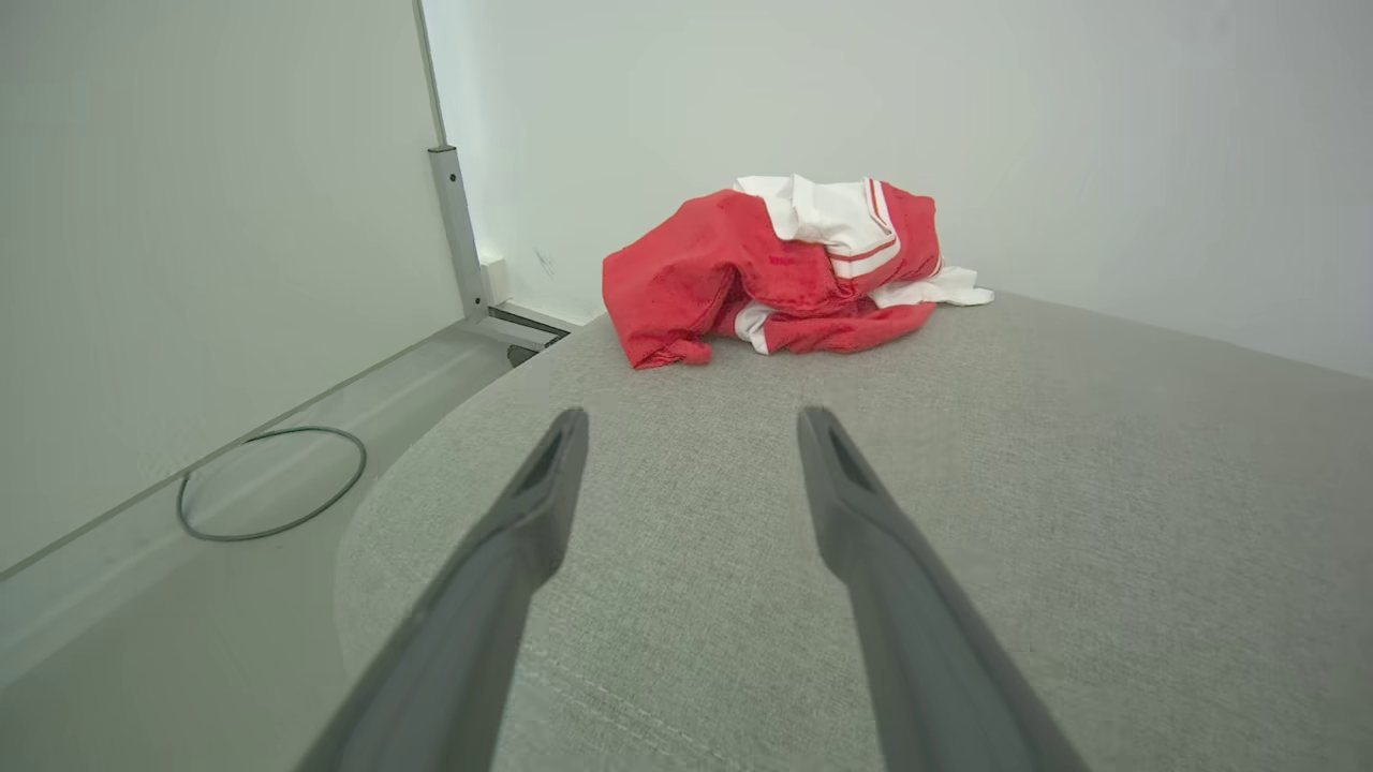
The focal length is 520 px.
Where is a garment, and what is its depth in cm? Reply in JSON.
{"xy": [765, 266], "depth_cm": 35.1}
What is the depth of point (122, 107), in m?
0.517
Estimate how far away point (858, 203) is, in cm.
42.0
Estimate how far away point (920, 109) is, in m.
0.603
